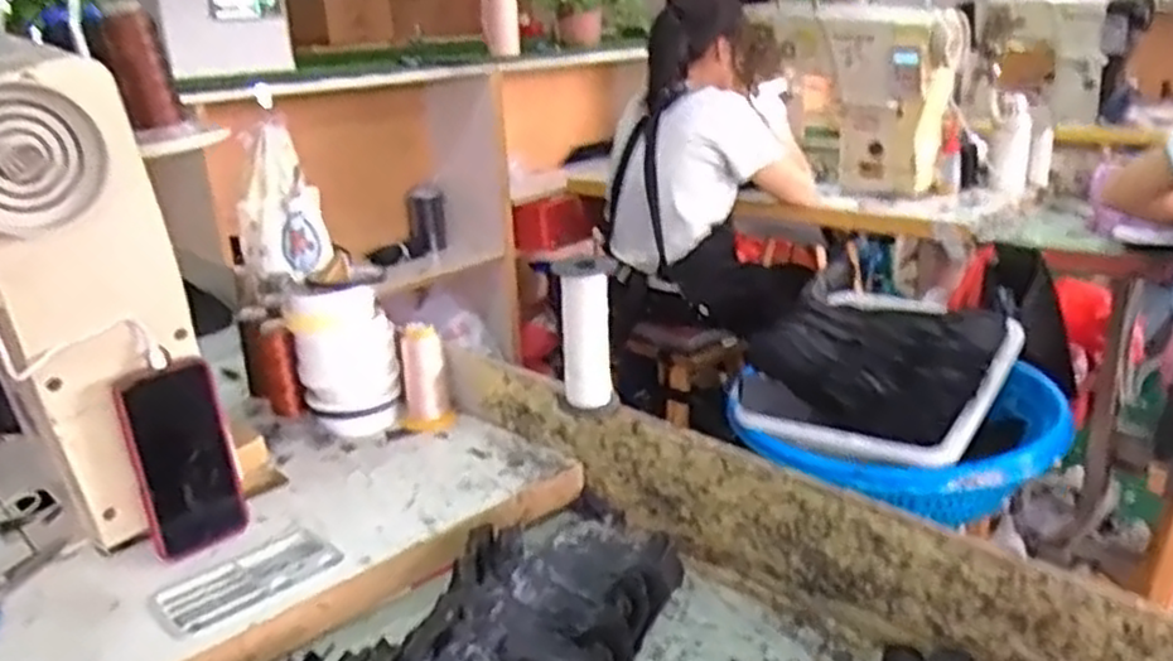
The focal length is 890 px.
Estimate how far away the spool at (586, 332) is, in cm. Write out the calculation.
Edge pixels: (583, 256), (582, 410)
Physical size ≈ 14.4 cm
Size in the image = √((583 − 582)² + (410 − 256)²) = 154 px
Distance = focal length × physical size / size in the image = 890 × 14.4 / 154 = 83.2 cm
